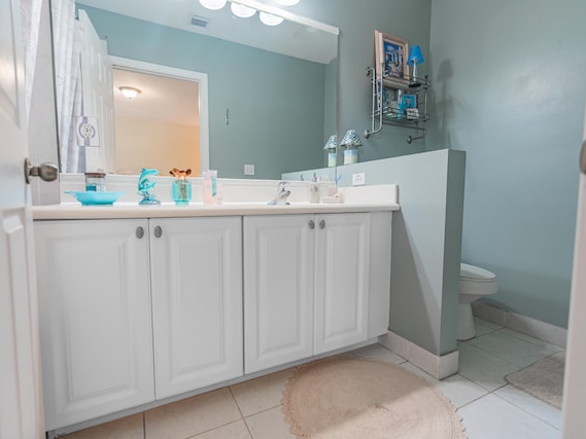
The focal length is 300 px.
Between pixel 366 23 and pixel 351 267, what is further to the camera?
pixel 366 23

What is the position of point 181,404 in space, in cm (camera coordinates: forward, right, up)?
(126, -47, -79)

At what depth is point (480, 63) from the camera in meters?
2.15

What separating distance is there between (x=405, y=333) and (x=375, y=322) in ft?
0.58

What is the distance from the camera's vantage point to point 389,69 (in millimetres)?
2259

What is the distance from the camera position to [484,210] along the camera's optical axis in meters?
2.13

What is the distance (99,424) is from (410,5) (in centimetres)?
324

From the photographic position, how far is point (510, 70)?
199cm

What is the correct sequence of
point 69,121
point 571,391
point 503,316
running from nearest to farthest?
point 571,391, point 69,121, point 503,316

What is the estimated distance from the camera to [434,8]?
8.05 feet

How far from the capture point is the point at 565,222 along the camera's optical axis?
175 cm

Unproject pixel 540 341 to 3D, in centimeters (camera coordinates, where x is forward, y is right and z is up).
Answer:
(184, 152, -75)

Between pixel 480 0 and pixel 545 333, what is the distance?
2.30m

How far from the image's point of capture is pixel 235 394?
1.33 m

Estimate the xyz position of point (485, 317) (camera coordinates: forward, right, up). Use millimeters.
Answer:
(2152, 1381, -702)

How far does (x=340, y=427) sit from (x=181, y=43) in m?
1.97

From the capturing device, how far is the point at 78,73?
1.37 meters

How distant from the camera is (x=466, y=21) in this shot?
7.31 feet

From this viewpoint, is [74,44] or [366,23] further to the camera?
[366,23]

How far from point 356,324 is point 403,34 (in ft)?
7.30

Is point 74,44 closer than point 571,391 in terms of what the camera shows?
No

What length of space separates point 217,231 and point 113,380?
0.63 m

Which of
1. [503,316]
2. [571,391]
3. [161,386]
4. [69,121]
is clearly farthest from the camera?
[503,316]
